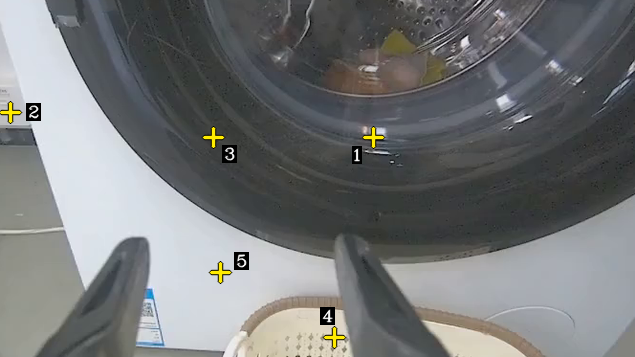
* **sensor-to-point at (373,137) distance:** 0.413 m
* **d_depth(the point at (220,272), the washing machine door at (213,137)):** 0.119 m
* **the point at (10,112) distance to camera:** 0.944 m
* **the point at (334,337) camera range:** 0.512 m
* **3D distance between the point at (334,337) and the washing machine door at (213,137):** 0.275 m
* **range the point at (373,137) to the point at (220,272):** 0.212 m
